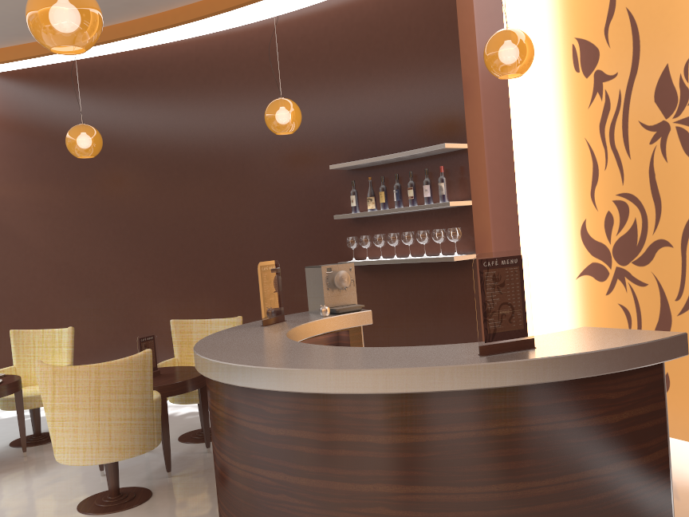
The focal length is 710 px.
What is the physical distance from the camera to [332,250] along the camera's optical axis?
668 cm

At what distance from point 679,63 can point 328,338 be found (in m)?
3.02

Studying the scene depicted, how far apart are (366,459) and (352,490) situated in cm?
15

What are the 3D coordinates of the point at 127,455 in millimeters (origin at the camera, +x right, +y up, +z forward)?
(-1366, -1241, 4495)

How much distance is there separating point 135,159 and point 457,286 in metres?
3.93

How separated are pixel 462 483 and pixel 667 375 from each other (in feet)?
9.42

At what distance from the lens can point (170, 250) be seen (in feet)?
24.9

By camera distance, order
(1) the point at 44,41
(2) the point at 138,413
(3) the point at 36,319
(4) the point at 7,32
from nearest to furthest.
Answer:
(1) the point at 44,41 < (2) the point at 138,413 < (4) the point at 7,32 < (3) the point at 36,319

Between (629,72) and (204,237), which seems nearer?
(629,72)

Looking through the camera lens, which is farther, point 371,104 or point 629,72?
point 371,104

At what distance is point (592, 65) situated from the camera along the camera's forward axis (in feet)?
17.5

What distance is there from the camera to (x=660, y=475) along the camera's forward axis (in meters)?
2.93

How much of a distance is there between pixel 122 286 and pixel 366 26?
3854 millimetres

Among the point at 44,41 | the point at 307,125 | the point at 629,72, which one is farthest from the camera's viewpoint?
the point at 307,125

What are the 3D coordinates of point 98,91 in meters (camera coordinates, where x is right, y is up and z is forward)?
(-2.66, 1.81, 7.77)

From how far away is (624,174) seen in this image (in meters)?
5.15

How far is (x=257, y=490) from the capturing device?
323 cm

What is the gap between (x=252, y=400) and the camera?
3.20m

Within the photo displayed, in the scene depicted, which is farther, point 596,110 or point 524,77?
point 524,77

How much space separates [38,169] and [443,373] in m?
6.70

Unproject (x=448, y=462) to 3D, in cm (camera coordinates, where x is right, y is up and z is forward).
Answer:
(41, -80, 276)

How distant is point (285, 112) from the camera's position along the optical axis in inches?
220

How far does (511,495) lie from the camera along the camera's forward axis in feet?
9.02
